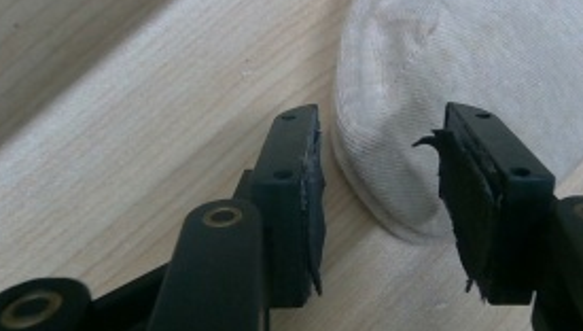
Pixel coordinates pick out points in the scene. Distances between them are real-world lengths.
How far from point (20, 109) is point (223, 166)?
47 millimetres

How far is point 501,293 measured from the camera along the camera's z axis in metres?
0.079

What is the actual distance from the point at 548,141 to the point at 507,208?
0.221 feet

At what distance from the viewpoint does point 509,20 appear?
124mm

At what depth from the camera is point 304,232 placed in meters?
0.079

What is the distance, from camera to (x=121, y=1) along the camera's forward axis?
11.4 centimetres

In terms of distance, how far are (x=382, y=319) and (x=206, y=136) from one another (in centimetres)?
6.5

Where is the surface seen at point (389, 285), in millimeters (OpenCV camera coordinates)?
(26, 32, 120)

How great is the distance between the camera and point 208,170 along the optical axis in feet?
0.380

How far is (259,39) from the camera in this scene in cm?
11.7

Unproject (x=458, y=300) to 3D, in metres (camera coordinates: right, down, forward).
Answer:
(0.046, 0.037, 0.122)

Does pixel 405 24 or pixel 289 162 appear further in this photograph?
pixel 405 24

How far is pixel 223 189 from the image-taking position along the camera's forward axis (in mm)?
116

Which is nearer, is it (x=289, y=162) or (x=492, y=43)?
(x=289, y=162)

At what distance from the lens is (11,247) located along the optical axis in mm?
112

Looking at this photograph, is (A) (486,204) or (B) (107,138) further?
(B) (107,138)

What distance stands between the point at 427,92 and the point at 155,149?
71 mm

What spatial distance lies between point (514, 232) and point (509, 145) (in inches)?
0.65

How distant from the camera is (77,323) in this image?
59 mm

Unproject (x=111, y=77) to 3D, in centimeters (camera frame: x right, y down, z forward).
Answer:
(-4.2, -2.1, 11.4)

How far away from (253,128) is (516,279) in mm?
70
